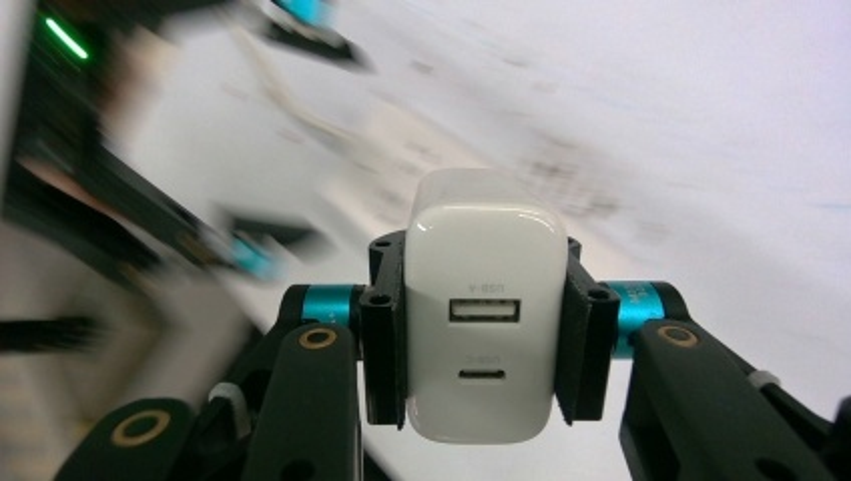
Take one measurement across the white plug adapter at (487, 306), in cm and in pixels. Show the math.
True size: about 3.0 cm
Edges: (408, 306), (560, 306)
Size in pixels = 560 - 408 = 152 px
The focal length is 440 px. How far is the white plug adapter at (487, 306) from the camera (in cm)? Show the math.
Depth = focal length * true size / size in pixels = 440 * 3.0 / 152 = 8.7 cm
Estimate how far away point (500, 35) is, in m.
0.321
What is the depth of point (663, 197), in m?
0.266
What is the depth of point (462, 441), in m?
0.092
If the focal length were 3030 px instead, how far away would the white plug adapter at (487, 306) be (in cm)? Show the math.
Depth = focal length * true size / size in pixels = 3030 * 3.0 / 152 = 59.8 cm
